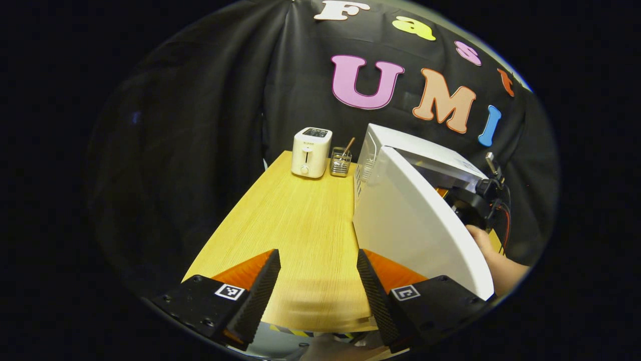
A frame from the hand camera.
How far back from the lens is the point at column 347, row 285? Give it in metres. Answer: Depth: 0.257 m.
For my depth test, please say which of the wooden table at pixel column 296, row 220 and the white microwave oven at pixel column 425, row 160 is the farther object. Answer: It would be the wooden table.
Which sits further from the lens, the white toaster at pixel column 311, row 152 or the point at column 261, row 250? Answer: Farther: the white toaster at pixel column 311, row 152
distance camera the point at column 317, row 62
Give it in metres. Answer: Maybe 0.515 m.
Between the point at column 404, row 131 and the point at column 383, row 186, which is further from where the shot was taken? Answer: That would be the point at column 404, row 131.
